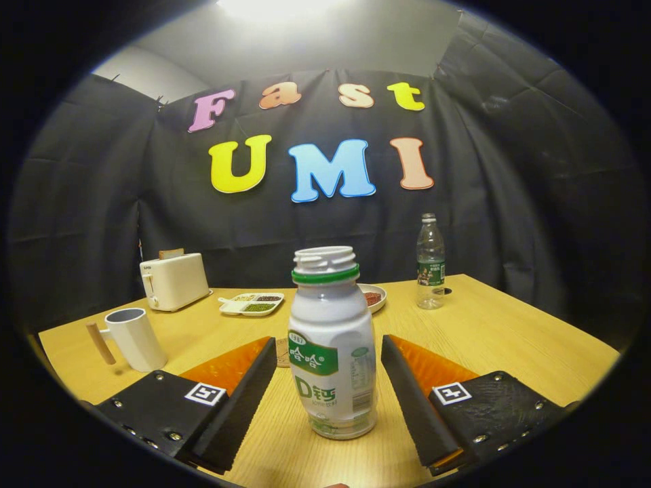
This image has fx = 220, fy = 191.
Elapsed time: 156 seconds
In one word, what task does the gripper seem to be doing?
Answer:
Grasping
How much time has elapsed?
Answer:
156 seconds
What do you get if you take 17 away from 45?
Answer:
Taking 17 away from 45 leaves 28.
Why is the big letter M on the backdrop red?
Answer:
The letter M is actually blue, not red.
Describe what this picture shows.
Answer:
A gripper's two jaws are on either side of an open white bottle on a wooden table, with a mug, a toaster, a divided dish and a clear bottle around it, and colourful letters on a black backdrop.
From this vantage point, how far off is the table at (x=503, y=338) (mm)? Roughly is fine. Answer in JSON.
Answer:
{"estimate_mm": 233}
